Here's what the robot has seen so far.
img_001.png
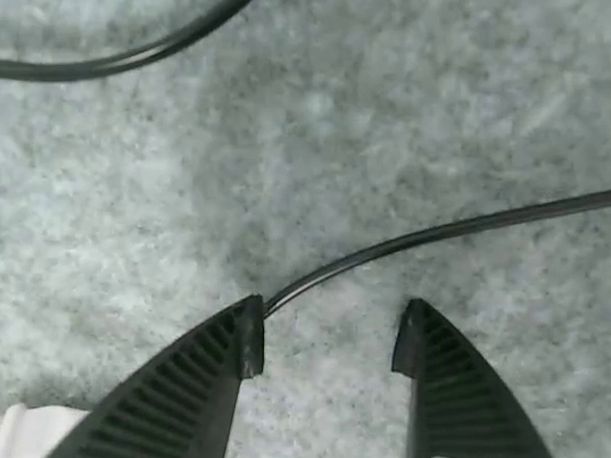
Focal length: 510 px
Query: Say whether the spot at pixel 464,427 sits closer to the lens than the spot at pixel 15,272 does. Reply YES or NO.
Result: YES
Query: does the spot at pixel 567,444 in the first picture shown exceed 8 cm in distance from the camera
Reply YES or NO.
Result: YES
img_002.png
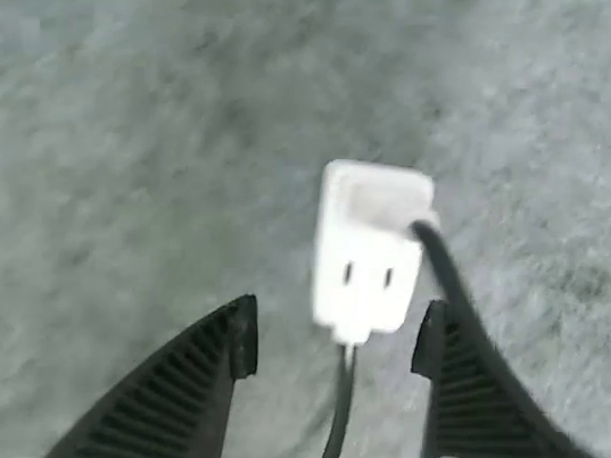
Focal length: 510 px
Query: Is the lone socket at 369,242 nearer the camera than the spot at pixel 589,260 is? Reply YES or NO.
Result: YES
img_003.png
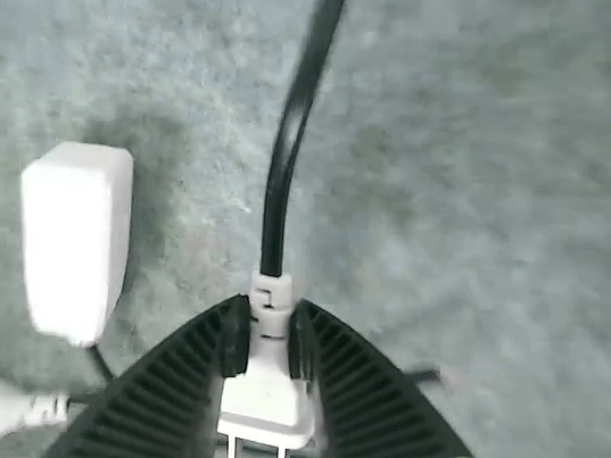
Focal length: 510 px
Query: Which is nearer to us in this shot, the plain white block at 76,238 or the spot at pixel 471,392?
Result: the plain white block at 76,238
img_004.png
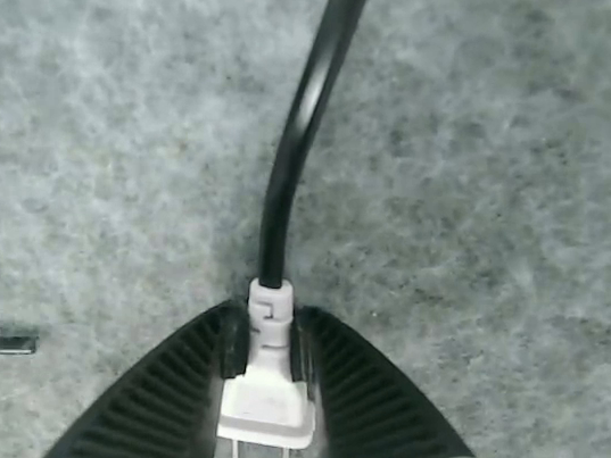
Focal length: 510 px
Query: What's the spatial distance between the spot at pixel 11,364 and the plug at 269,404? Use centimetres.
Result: 6.6 cm
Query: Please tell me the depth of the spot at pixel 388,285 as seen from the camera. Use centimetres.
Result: 11.7 cm
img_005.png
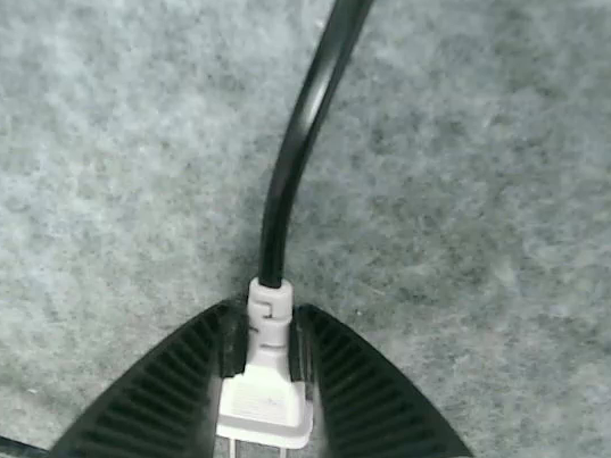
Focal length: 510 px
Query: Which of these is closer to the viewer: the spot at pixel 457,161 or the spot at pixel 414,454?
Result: the spot at pixel 414,454
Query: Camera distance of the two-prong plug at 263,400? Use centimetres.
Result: 11.8 cm
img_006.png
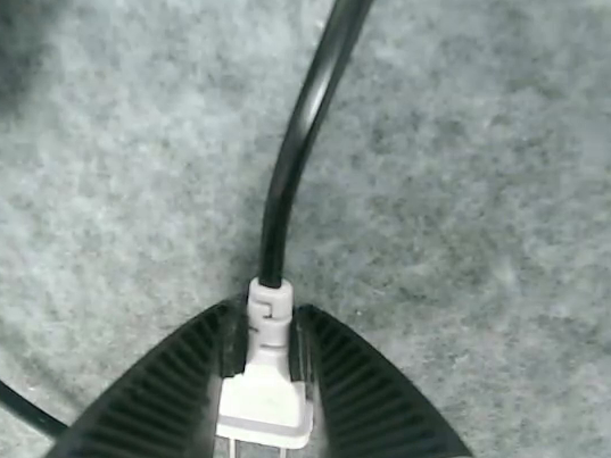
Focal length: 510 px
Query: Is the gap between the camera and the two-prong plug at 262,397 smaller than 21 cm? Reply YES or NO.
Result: YES
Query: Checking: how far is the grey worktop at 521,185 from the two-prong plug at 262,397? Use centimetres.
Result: 7.4 cm
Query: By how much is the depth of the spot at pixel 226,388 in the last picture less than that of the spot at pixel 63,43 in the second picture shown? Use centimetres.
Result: 3.5 cm
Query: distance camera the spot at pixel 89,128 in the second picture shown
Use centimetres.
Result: 15.9 cm
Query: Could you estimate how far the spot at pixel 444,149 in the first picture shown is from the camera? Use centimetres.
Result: 11.5 cm
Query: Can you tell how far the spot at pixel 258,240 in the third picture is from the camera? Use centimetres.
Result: 16.1 cm
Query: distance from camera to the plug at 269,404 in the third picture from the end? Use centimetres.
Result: 12.0 cm
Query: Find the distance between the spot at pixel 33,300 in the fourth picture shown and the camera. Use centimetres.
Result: 12.1 cm
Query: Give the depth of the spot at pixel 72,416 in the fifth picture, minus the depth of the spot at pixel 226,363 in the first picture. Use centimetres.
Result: 3.0 cm
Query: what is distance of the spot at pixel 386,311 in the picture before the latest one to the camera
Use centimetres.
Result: 12.1 cm
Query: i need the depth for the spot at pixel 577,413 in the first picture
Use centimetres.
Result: 12.4 cm
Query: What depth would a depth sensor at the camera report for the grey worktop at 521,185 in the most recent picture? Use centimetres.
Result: 10.8 cm
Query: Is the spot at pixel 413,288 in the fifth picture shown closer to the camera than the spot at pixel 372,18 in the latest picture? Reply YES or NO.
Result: NO
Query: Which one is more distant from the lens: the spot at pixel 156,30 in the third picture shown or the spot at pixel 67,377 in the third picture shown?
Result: the spot at pixel 67,377 in the third picture shown
